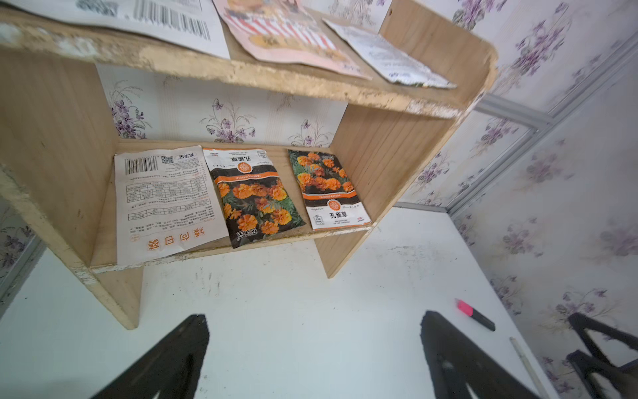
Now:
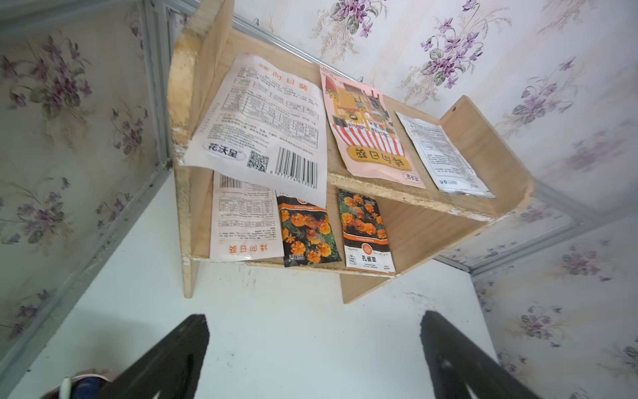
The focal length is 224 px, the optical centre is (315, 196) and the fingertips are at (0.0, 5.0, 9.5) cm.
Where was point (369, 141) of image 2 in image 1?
[284, 31]
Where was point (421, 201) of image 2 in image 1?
[370, 96]
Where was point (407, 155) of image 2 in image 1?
[341, 51]
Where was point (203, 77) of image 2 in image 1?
out of view
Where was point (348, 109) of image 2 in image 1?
[250, 6]
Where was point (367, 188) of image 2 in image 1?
[287, 81]
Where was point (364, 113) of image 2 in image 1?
[274, 9]
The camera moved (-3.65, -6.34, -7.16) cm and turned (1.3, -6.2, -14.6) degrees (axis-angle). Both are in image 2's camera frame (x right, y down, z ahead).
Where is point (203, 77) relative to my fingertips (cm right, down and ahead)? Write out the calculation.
Match in image 1: out of view, so can't triangulate
Depth ~ 17.0 cm
Right of the camera ~ -8.5 cm
Down from the camera ~ -8.5 cm
From the fingertips = (right, down, depth) - fingertips = (-8.5, -8.5, 17.0) - (0.0, 5.0, 9.5) = (-8.5, -13.5, 7.5) cm
Would the fingertips close on that exact spot? no
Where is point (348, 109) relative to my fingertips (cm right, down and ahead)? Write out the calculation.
Match in image 1: (250, 6)
Lens distortion: small
With the camera's turn undone = (250, 6) rotated by (-1.3, 6.2, 14.6) degrees = (324, 10)
Parallax in y = 10 - 109 = -99 px
Pixels from centre = 10 - 196 = -186 px
Depth = (focal length * move down - pixels from centre * move ahead) / parallax = (224 * (-6.34) - (-186) * (-7.16)) / (-99) = (-1420.16 - 1331.76) / (-99) = -2751.92 / (-99) = 27.8 cm
Right of the camera ~ 4.1 cm
Down from the camera ~ -10.2 cm
From the fingertips = (right, down, depth) - fingertips = (4.1, -10.2, 27.8) - (0.0, 5.0, 9.5) = (4.1, -15.2, 18.3) cm
Would the fingertips close on that exact spot? no
